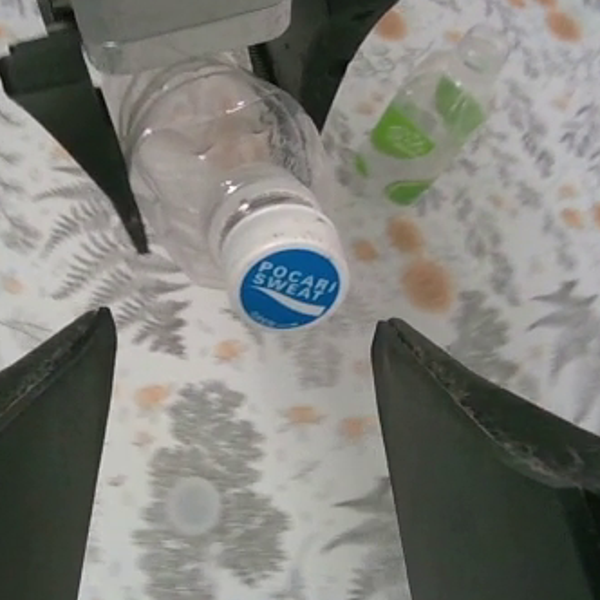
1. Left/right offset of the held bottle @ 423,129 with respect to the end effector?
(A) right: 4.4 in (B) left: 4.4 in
A
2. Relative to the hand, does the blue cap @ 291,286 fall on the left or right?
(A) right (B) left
A
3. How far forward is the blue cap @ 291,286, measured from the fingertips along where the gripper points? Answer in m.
0.020 m
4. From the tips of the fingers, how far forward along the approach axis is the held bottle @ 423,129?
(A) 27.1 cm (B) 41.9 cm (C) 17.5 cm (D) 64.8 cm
A
